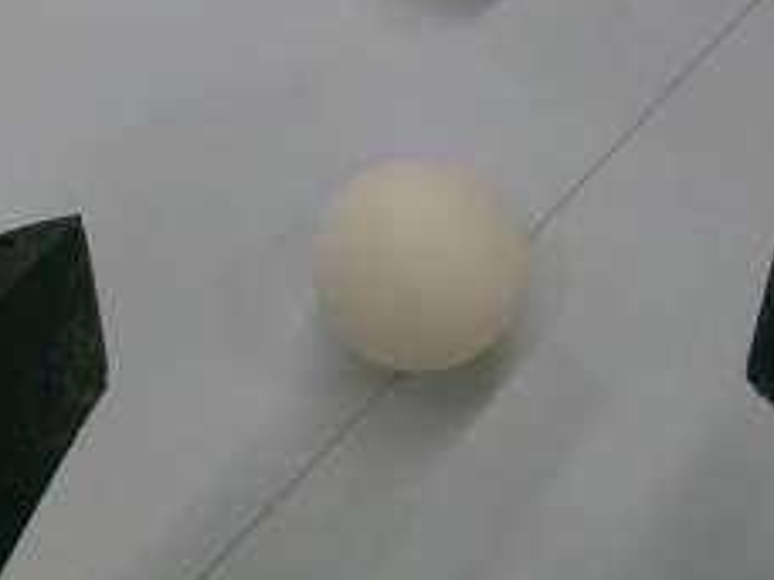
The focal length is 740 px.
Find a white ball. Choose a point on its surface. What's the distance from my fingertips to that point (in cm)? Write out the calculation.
Where the fingertips would meet: pixel (412, 283), depth ≈ 10.8 cm
White ball: pixel (422, 239), depth ≈ 12.4 cm
Forward = object depth - fingertip depth = 12.4 - 10.8 = 1.6 cm
Right of the fingertips ≈ 0.2 cm
Down from the fingertips ≈ -0.8 cm
Distance = √(forward² + right² + down²) = √(1.6² + 0.2² + (-0.8)²) = 1.8 cm
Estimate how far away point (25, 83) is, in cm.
17.8
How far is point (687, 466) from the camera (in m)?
0.145
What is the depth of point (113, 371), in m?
0.149
